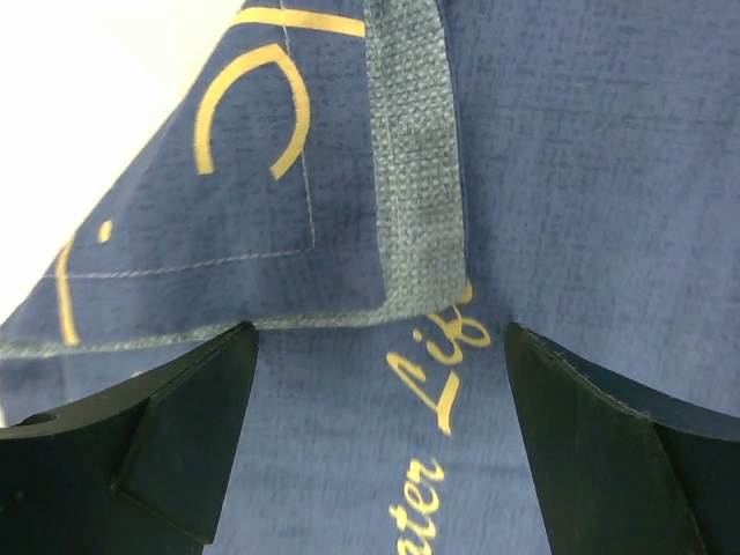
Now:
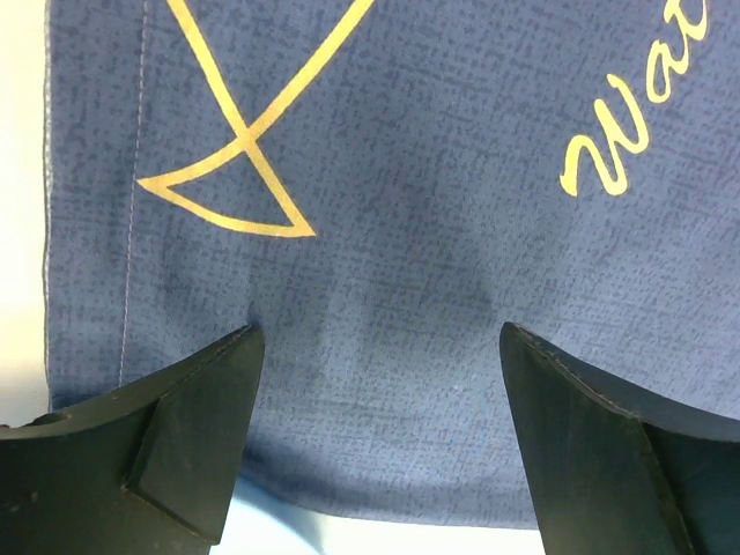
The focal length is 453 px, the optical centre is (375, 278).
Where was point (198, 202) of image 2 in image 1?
out of view
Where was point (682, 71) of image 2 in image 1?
out of view
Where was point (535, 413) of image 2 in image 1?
on the gripper
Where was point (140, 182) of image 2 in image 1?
out of view
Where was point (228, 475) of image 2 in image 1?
on the gripper
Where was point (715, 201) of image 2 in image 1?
out of view
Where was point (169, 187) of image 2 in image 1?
out of view
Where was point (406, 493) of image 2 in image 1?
out of view
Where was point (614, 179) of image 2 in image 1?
out of view
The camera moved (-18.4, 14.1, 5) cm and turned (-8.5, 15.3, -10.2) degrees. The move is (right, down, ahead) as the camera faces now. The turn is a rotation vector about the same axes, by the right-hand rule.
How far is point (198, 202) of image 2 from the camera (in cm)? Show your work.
Match in image 1: out of view, so can't triangulate
Depth by eye ~ 12.5 cm
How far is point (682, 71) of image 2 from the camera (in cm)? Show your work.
Match in image 1: out of view, so can't triangulate
Depth by eye ~ 12.9 cm
